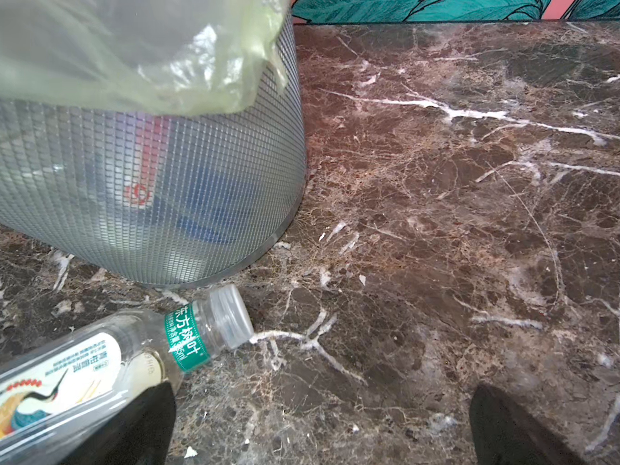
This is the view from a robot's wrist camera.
is point (255, 256) closer than 0.17 m to the camera
Write 1 for yes and 0 for no. Answer: 0
Please determine how far apart point (335, 237) and point (240, 381) are. Answer: Close to 0.127 m.
what depth is point (161, 12) at Answer: It's 0.084 m away.
Are the camera and point (335, 237) separated by more than 0.5 m? Write 1 for yes and 0 for no. Answer: 0
is point (491, 114) behind point (277, 160) depth-wise
Write 1 for yes and 0 for no. Answer: 1
So how far is point (216, 398) from point (491, 114)? Answer: roughly 0.344 m
Camera-to-point (216, 398) range? Answer: 0.223 m, roughly.
